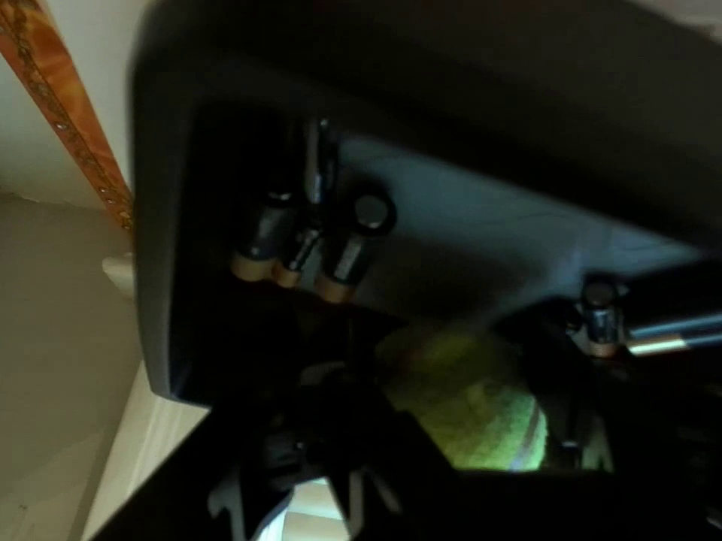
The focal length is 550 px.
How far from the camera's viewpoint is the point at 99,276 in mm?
400

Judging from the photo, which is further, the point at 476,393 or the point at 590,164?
the point at 476,393

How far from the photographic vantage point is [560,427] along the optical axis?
0.140m

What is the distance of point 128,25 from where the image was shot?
0.115 m

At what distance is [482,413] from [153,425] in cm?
25.8

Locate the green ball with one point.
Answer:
[487, 421]

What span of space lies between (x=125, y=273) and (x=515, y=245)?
0.292 m

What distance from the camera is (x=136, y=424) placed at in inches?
13.25

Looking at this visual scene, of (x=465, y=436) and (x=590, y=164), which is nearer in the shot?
(x=590, y=164)

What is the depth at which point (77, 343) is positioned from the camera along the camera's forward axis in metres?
0.378

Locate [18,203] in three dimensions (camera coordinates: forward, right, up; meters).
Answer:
(0.418, -0.262, 0.051)

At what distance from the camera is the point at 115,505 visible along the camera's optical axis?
317 mm

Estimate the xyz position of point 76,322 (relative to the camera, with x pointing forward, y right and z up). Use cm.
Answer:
(38.5, -20.0, -3.7)

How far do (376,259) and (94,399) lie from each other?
29.5 centimetres

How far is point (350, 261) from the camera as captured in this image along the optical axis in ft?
0.452

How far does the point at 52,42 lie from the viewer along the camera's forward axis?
202 millimetres

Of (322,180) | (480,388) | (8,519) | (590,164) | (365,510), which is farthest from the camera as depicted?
(8,519)

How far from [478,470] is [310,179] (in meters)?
0.070
